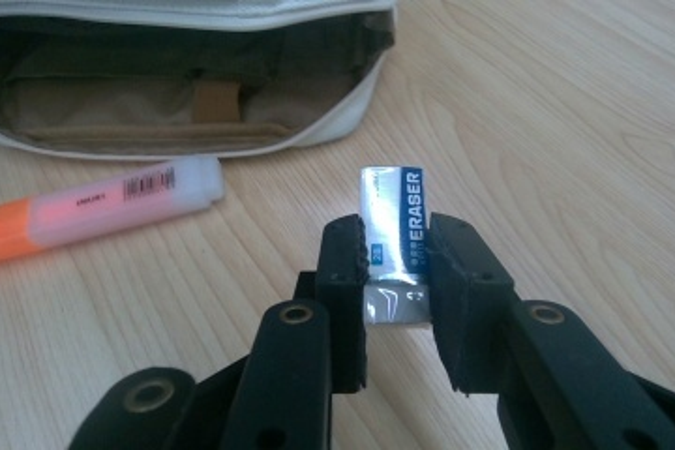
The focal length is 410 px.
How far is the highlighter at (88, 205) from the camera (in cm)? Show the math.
Real size ≈ 2.2 cm
Edges: (84, 187), (96, 236)
Size in the image = √((96 - 84)² + (236 - 187)²) = 50 px
Distance from the camera = focal length × real size / size in the image = 410 × 2.2 / 50 = 18.0 cm
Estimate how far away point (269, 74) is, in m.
0.21
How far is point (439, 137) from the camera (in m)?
0.19
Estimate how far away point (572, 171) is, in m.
0.17
